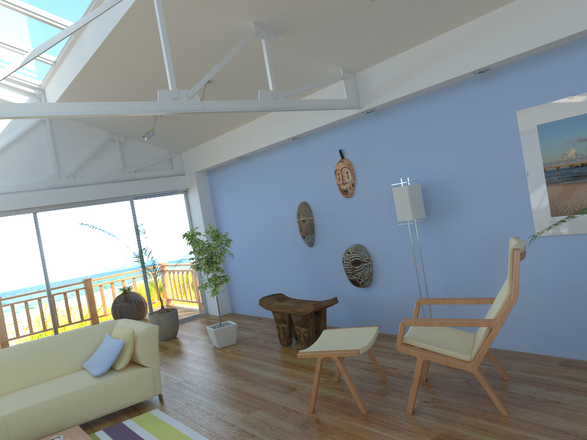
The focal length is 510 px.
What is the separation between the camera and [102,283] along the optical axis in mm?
7069

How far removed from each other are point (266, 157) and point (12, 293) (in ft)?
11.9

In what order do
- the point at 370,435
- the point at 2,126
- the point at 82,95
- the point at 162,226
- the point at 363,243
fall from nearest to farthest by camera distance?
1. the point at 370,435
2. the point at 363,243
3. the point at 82,95
4. the point at 2,126
5. the point at 162,226

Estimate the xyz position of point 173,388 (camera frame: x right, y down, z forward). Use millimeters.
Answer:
(-1081, 1521, 4597)

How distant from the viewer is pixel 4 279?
20.9 ft

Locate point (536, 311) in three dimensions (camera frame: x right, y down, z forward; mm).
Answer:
(1846, 700, 3865)

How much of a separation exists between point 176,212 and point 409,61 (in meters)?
4.74

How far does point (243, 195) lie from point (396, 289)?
2817mm

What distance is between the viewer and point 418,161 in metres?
4.53

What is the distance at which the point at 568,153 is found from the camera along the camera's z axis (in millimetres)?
3496

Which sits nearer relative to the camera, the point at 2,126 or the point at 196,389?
the point at 196,389

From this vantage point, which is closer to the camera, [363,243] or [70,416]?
[70,416]

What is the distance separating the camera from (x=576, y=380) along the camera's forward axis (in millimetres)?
3318

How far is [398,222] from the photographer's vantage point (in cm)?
483

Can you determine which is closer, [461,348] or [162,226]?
[461,348]

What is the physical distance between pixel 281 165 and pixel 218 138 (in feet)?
3.99

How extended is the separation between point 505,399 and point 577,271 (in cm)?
107

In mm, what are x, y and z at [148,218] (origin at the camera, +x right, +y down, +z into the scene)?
(-2161, -21, 7589)

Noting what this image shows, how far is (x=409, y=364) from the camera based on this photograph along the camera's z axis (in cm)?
416

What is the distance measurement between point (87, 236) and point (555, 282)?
5.78m

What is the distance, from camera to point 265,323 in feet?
21.8

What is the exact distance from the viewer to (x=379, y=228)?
5041mm

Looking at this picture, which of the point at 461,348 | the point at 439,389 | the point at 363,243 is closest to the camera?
the point at 461,348
